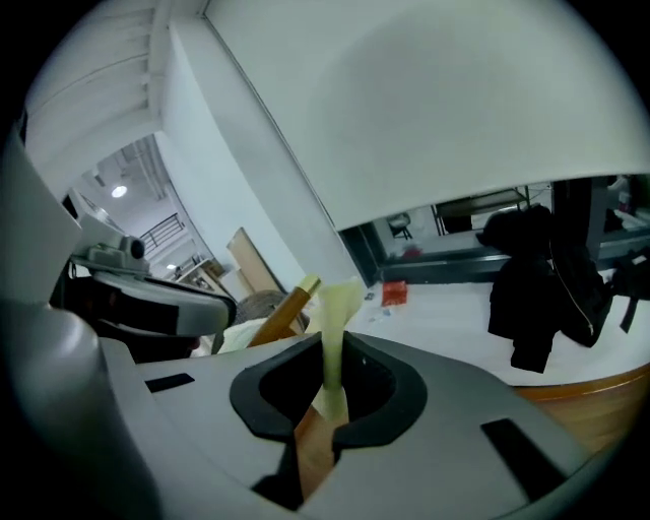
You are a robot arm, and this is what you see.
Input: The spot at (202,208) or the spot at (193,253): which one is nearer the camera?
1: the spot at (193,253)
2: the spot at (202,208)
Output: 2
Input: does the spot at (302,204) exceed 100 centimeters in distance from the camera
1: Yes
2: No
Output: 2
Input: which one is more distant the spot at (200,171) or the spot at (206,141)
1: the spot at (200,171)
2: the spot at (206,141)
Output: 1
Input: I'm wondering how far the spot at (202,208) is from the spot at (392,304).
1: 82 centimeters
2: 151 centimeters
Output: 2
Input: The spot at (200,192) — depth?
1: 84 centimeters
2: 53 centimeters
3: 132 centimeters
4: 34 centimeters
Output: 1
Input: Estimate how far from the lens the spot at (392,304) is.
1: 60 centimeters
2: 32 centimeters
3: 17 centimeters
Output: 1
